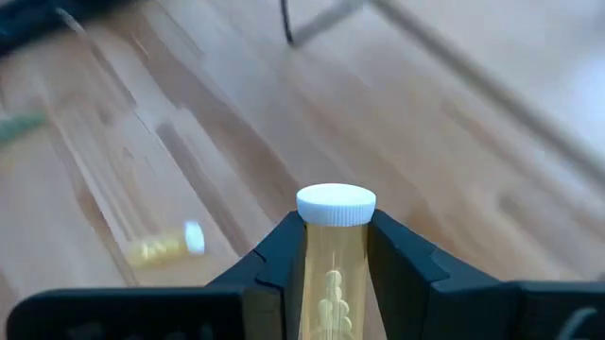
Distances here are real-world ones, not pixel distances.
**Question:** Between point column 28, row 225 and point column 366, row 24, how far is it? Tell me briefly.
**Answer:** I get 43.8 cm.

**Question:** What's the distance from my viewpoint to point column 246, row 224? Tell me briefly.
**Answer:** The camera is 29.7 cm from point column 246, row 224.

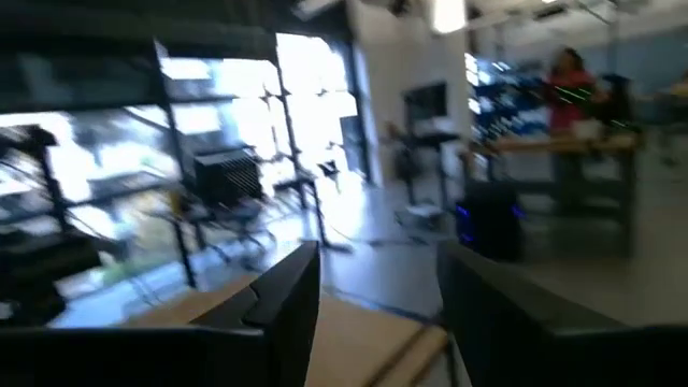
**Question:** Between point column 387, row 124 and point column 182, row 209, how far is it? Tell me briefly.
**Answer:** I get 230.4 cm.

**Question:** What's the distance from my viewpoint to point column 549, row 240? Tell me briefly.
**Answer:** The camera is 294.4 cm from point column 549, row 240.

